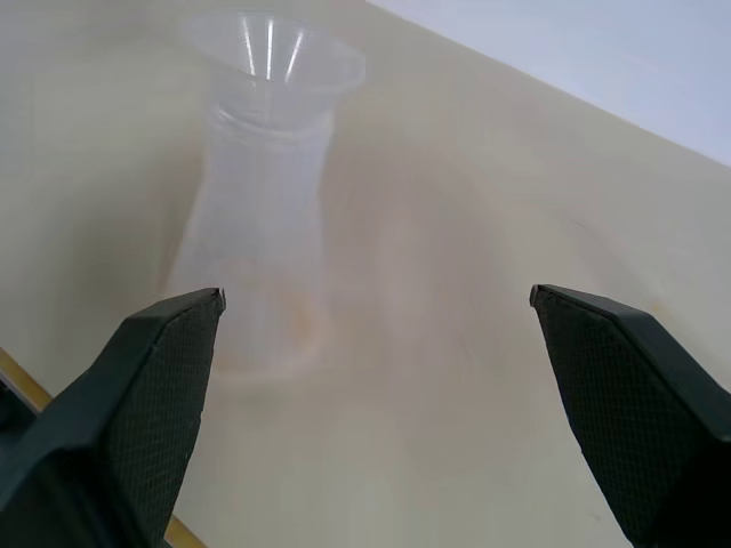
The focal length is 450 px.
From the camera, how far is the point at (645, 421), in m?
The point at (645, 421) sits about 0.065 meters away.
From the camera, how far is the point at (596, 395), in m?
The point at (596, 395) sits about 0.077 meters away.
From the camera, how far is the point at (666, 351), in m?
The point at (666, 351) sits about 0.066 meters away.
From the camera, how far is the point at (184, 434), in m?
The point at (184, 434) sits about 0.077 meters away.
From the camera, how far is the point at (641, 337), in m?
The point at (641, 337) sits about 0.069 meters away.
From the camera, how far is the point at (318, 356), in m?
The point at (318, 356) sits about 0.236 meters away.
